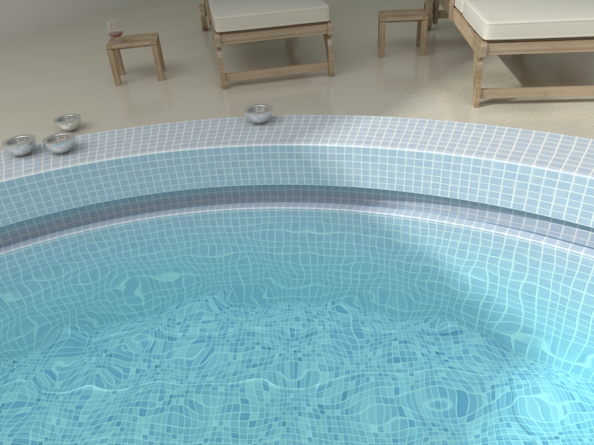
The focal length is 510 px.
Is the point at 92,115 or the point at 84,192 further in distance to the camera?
the point at 92,115

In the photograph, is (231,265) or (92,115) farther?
(92,115)

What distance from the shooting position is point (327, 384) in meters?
1.58

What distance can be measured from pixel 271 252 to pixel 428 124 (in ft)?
3.08

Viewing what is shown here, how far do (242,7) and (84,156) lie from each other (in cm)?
144

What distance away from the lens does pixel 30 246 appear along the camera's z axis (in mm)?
2325

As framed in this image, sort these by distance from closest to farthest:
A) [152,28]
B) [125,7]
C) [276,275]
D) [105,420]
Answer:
[105,420]
[276,275]
[152,28]
[125,7]

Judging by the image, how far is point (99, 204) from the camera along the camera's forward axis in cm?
246

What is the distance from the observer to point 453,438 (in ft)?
4.58

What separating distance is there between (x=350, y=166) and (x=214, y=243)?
0.69 metres

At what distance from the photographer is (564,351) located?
163 cm

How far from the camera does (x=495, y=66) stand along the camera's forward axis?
3279 mm

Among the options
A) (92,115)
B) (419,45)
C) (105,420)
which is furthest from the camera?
(419,45)

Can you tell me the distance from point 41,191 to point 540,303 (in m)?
2.06

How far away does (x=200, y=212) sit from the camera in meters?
2.48

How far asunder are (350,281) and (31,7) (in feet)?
15.5

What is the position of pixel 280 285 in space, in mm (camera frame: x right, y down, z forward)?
(-64, 243, 1988)

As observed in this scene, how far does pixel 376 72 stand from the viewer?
3320 millimetres

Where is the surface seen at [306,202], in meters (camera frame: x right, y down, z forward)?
(0.05, -0.10, 2.50)

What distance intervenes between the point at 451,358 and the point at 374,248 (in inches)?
25.0

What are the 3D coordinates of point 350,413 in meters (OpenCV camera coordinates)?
(0.15, 0.55, 1.49)

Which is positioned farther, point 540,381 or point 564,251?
point 564,251

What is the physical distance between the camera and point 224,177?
238cm
